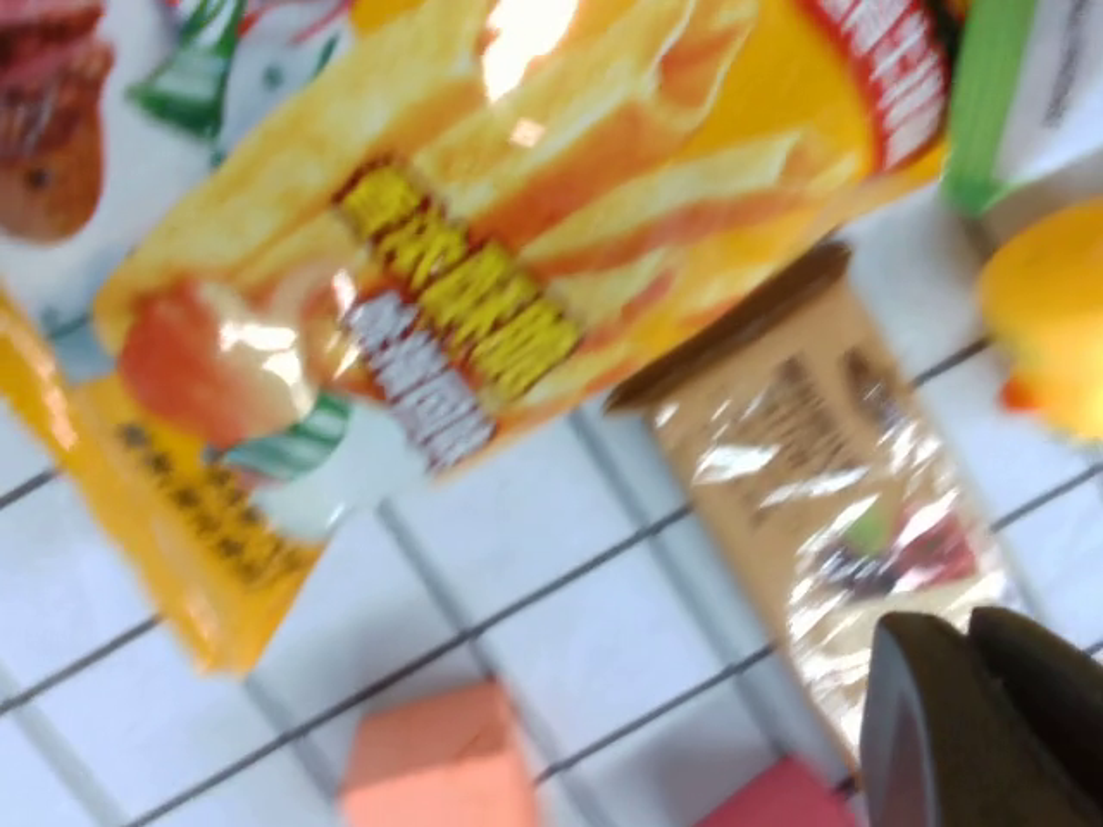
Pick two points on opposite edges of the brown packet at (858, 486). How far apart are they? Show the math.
Physical size ≈ 5.2 cm
Opposite edges: (735, 572), (935, 434)
Size in pixels = √((935 - 735)² + (572 - 434)²) = 243 px
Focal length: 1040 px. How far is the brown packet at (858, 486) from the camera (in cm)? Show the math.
Distance from the camera = focal length · physical size / size in pixels = 1040 · 5.2 / 243 = 22.3 cm
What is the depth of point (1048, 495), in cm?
24.5
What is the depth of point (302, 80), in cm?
13.8
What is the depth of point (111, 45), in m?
0.134
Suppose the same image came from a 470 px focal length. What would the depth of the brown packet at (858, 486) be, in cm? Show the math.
Distance from the camera = focal length · physical size / size in pixels = 470 · 5.2 / 243 = 10.1 cm
